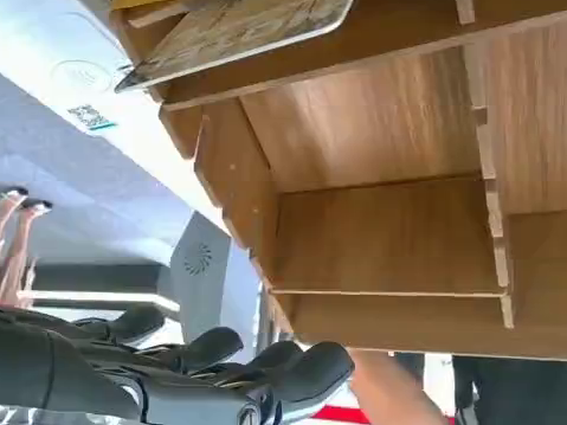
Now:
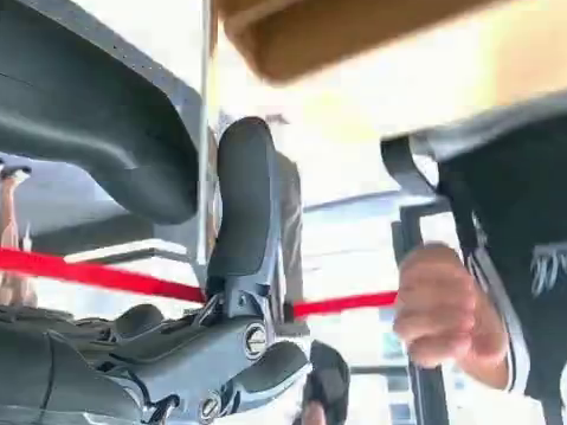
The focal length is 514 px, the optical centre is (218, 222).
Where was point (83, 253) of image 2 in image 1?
[85, 293]
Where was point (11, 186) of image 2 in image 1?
[29, 217]
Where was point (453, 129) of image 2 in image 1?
hidden
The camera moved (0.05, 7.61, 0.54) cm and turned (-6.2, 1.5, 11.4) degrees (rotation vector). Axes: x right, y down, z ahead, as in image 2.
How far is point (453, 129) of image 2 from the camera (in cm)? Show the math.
In image 1: hidden, so can't triangulate
Depth by eye: about 81.1 cm
